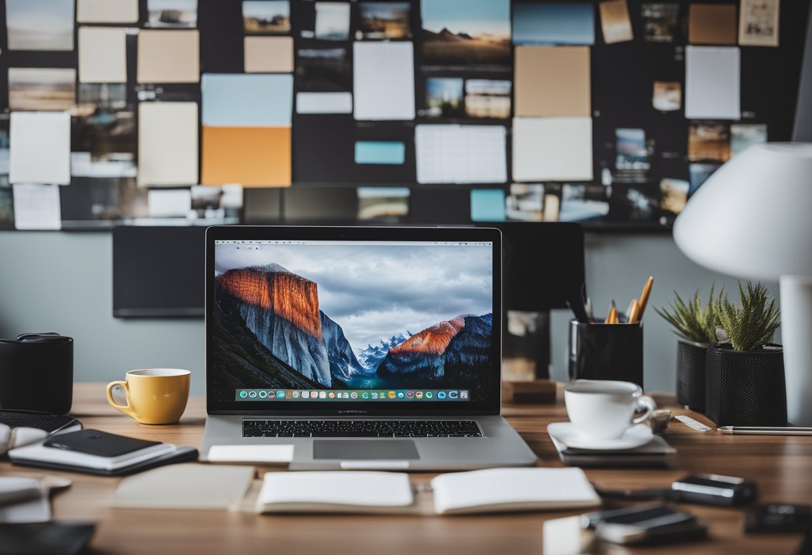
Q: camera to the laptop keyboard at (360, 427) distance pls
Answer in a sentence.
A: Looking through the camera, the laptop keyboard at (360, 427) is about 1.33 m away.
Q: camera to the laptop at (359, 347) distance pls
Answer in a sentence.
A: Looking through the camera, the laptop at (359, 347) is about 1.38 m away.
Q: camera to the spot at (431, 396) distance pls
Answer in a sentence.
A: Looking through the camera, the spot at (431, 396) is about 1.39 m away.
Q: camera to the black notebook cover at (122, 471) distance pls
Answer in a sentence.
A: Looking through the camera, the black notebook cover at (122, 471) is about 1.18 m away.
